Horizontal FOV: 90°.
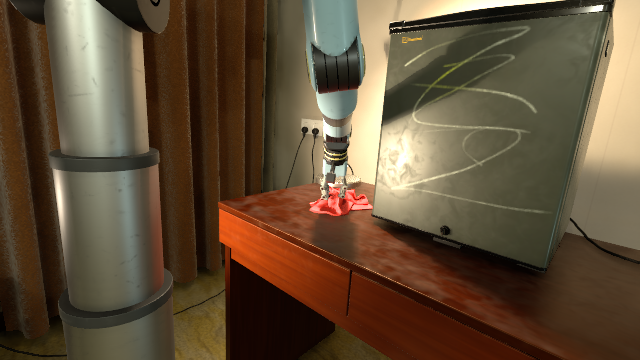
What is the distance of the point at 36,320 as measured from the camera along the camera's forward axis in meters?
1.315

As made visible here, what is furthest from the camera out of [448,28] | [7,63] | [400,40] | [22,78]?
[22,78]

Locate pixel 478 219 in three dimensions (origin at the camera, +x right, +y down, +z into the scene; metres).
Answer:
(0.337, 0.084, 0.685)

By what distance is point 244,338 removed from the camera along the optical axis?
111.4cm

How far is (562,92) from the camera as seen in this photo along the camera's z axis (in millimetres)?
563

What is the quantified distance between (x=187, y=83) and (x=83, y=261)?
4.495 feet

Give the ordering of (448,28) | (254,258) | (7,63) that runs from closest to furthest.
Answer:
1. (448,28)
2. (254,258)
3. (7,63)

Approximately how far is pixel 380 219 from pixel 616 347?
0.526 m

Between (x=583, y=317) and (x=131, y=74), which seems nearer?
(x=131, y=74)

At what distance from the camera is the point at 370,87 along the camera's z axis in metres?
1.582

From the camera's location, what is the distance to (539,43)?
1.890 feet

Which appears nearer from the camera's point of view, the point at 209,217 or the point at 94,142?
the point at 94,142

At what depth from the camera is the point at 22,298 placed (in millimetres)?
1282

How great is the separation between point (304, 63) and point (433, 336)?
1.634 meters

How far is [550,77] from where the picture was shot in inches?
22.51

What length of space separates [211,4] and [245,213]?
1.256m

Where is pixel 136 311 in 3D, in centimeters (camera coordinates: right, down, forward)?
(-24.4, 17.5, 42.9)

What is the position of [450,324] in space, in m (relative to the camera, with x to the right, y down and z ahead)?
(0.210, 0.233, 0.519)

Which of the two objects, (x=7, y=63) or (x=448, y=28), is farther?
(x=7, y=63)

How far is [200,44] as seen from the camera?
165.6 centimetres

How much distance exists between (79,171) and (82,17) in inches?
6.68

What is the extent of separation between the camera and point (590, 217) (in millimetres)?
1079

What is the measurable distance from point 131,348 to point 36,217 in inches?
50.53
